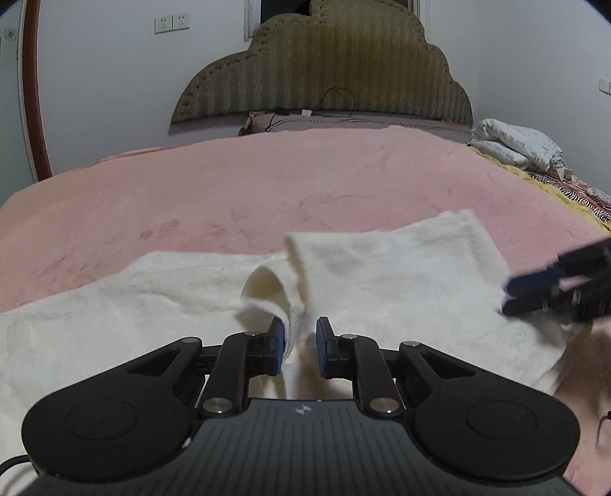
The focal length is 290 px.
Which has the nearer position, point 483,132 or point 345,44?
point 483,132

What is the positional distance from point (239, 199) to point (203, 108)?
1.079m

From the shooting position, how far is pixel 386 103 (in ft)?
4.771

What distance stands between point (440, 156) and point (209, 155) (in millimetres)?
490

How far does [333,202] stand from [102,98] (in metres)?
1.309

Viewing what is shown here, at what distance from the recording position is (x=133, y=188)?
37.6 centimetres

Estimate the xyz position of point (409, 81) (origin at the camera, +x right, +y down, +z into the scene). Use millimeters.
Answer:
(651, -1077, 1416)

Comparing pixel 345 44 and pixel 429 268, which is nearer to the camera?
pixel 429 268

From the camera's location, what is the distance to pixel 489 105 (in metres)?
1.562

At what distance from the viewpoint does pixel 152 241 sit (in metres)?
0.266

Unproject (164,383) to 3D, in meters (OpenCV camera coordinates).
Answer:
(-0.038, 0.034, 0.066)

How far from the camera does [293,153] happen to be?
50.2 cm

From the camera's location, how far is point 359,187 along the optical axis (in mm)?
382

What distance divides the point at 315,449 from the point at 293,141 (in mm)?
603

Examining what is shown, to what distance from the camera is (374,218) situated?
1.030 ft

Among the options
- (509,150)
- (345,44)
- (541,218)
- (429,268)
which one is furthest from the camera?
(345,44)

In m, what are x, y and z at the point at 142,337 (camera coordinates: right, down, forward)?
(-0.099, 0.049, 0.154)

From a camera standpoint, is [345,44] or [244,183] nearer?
[244,183]

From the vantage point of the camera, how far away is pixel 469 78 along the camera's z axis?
153.1cm

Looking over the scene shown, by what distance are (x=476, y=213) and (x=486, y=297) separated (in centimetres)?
20.0

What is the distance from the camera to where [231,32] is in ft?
3.310

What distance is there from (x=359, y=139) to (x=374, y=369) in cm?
63.0

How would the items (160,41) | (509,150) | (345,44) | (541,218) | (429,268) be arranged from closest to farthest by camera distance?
(429,268) → (541,218) → (509,150) → (160,41) → (345,44)
